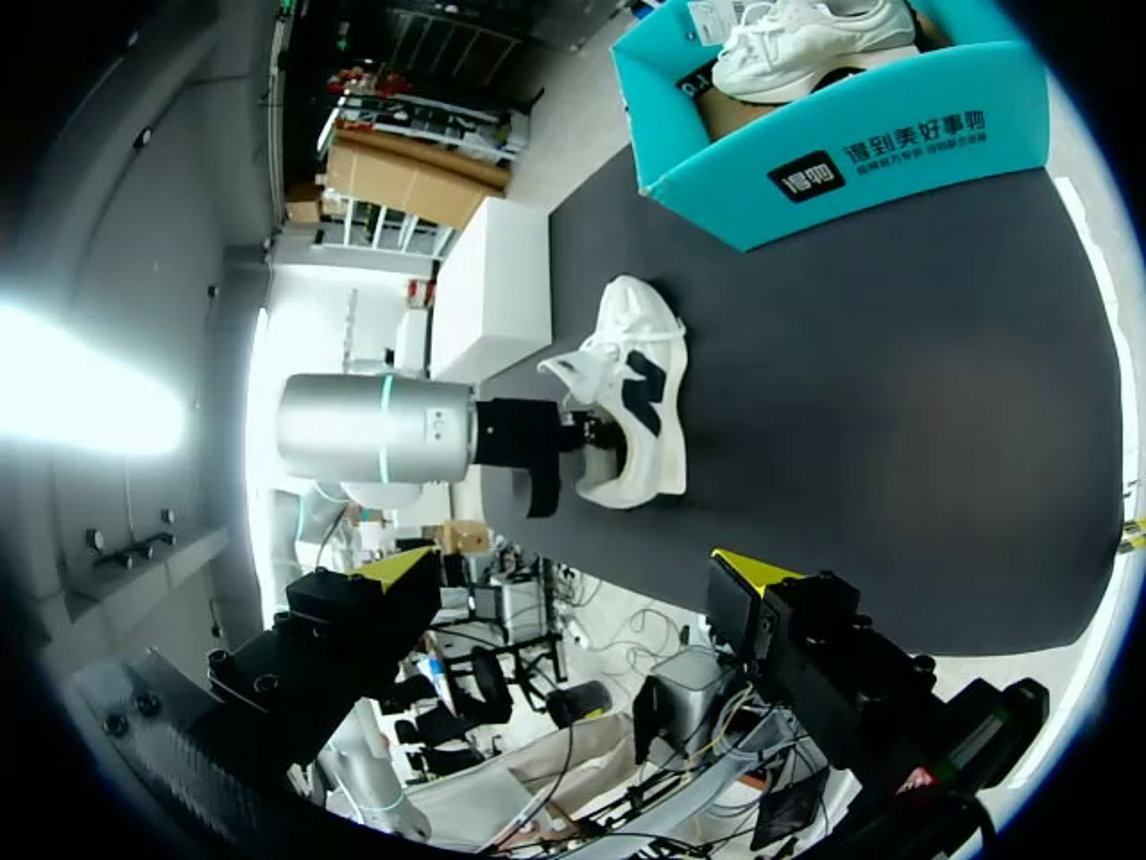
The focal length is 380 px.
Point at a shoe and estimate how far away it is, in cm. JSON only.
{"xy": [627, 371], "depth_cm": 41.1}
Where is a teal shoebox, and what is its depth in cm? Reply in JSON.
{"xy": [749, 192], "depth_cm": 25.3}
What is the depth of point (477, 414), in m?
0.334
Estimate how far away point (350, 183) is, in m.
2.594
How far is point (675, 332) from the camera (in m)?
0.427
